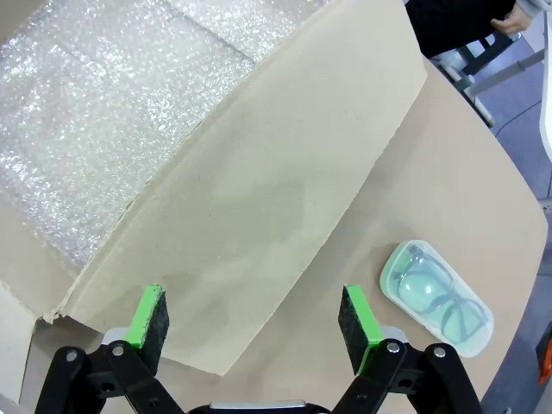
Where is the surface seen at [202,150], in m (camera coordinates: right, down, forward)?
(-0.036, -0.030, 0.147)

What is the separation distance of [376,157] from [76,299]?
0.24 meters

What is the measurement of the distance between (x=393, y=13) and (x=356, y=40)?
70mm

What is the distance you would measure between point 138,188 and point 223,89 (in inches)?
4.12

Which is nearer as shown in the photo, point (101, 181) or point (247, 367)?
point (101, 181)

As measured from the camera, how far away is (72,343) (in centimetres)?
19.8

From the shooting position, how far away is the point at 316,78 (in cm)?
17.9

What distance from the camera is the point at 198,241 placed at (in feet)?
0.52

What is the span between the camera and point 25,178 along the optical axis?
189mm

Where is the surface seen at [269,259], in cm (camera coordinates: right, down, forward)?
(-0.4, 3.0, 19.9)

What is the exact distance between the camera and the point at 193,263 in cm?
16.0

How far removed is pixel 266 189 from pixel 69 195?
153mm

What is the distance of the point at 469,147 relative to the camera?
32.0 cm

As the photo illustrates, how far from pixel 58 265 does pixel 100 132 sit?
0.350 ft

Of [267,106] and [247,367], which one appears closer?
[267,106]

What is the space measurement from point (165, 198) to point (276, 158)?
0.07 meters

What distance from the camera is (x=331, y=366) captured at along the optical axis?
0.25m

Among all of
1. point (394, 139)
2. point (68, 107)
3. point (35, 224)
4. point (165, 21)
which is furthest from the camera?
point (394, 139)

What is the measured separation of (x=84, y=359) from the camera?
0.08 meters

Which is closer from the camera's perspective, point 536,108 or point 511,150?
point 511,150

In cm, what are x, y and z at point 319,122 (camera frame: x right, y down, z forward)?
(2.7, -5.8, 19.1)

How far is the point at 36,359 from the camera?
186 millimetres

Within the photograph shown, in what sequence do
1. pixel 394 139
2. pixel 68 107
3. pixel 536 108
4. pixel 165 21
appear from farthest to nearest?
pixel 536 108 → pixel 394 139 → pixel 165 21 → pixel 68 107
